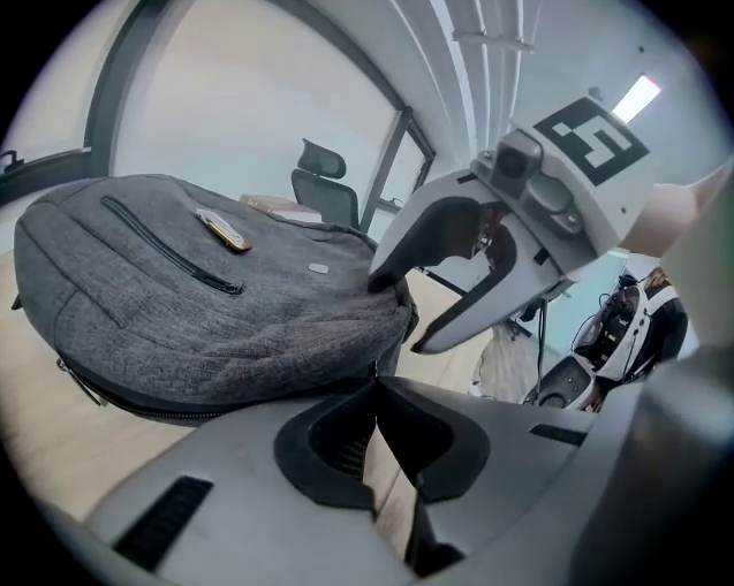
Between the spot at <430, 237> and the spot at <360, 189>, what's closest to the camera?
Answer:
The spot at <430, 237>
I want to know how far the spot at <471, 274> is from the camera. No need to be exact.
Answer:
241 cm
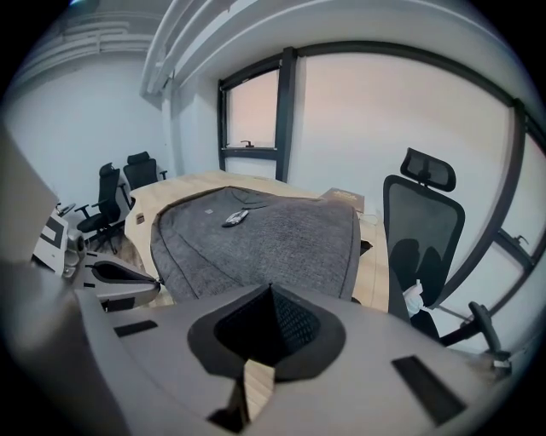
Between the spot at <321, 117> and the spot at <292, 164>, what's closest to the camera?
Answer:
The spot at <321, 117>
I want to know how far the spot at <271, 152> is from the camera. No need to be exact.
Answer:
101 cm
